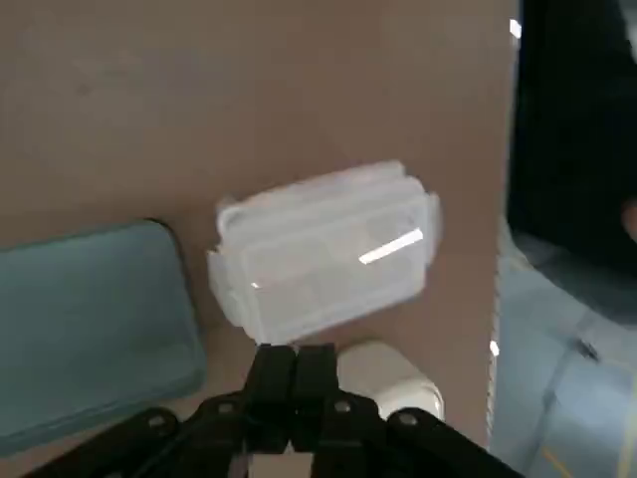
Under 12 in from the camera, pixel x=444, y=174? No
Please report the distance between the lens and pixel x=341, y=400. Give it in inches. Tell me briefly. The depth of pixel x=341, y=400 is 4.2 in.
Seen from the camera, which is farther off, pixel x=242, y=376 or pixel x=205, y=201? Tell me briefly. Comparing how far pixel x=242, y=376 and pixel x=205, y=201 are from the camera, the farther is pixel x=242, y=376.
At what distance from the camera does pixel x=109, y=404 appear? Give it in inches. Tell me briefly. The distance between the lens and pixel x=109, y=404 is 19.4 in.
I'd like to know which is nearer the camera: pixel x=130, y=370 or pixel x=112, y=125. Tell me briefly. Between pixel x=130, y=370 and pixel x=112, y=125, the lens is nearest to pixel x=112, y=125.
